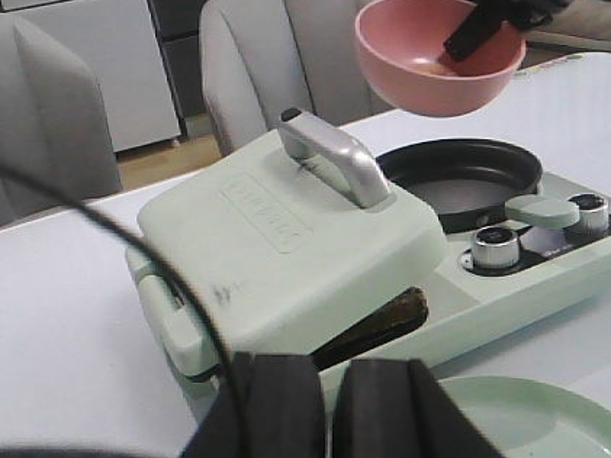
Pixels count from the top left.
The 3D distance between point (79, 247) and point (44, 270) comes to five centimetres.
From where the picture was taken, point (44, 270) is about seventy-six centimetres away.
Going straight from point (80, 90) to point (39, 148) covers seventeen centimetres.
